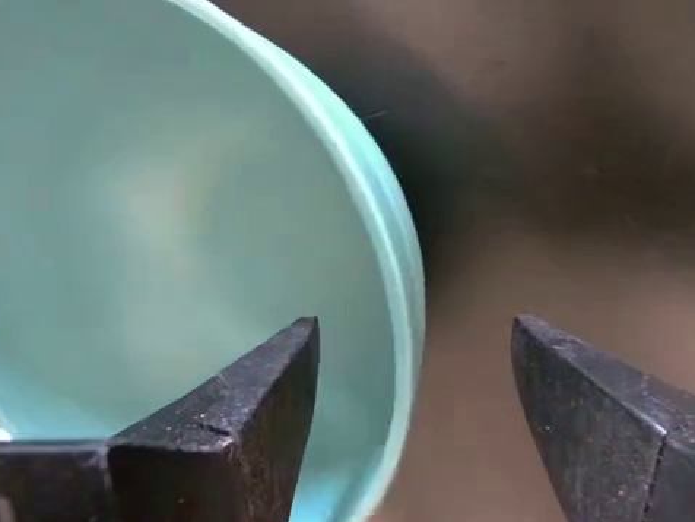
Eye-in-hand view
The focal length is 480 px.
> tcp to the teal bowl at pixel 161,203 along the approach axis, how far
Approx. 6.7 cm.
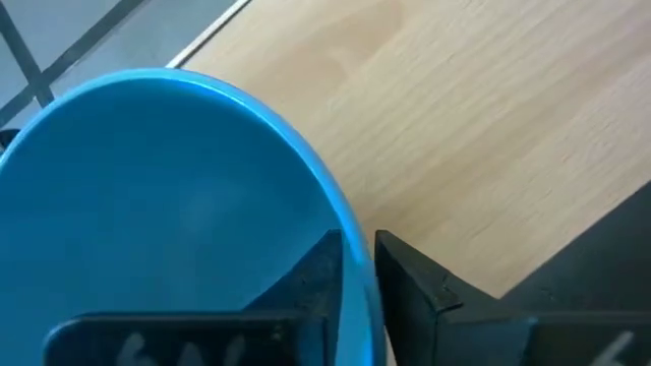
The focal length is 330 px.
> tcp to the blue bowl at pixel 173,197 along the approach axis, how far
Approx. 4.0 cm.
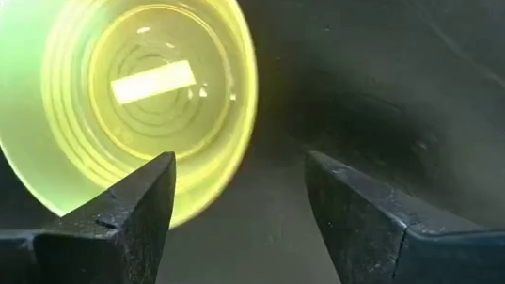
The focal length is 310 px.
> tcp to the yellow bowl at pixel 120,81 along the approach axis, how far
Approx. 6.3 cm.
